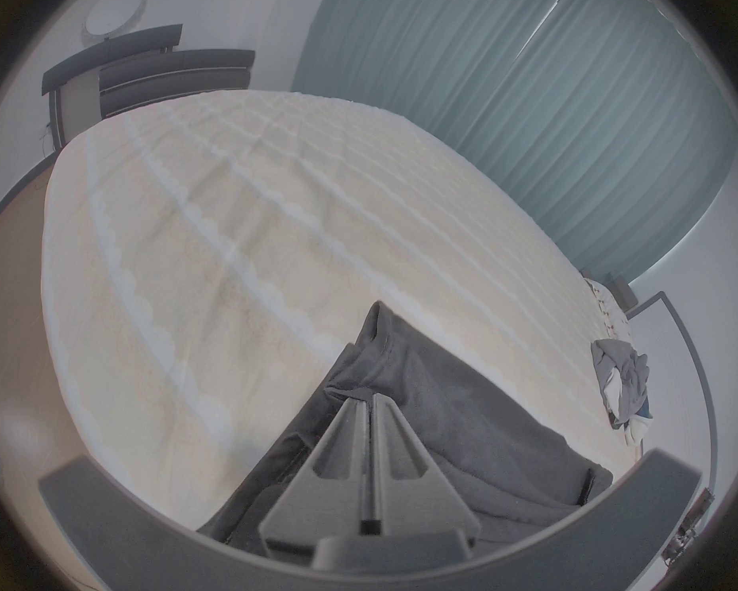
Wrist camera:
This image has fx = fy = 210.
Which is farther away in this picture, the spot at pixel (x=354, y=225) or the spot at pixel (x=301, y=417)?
spot at pixel (x=354, y=225)
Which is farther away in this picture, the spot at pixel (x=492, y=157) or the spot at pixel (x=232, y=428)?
spot at pixel (x=492, y=157)
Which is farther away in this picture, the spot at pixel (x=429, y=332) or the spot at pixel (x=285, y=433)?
spot at pixel (x=429, y=332)
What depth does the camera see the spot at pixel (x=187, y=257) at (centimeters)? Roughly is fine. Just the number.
12
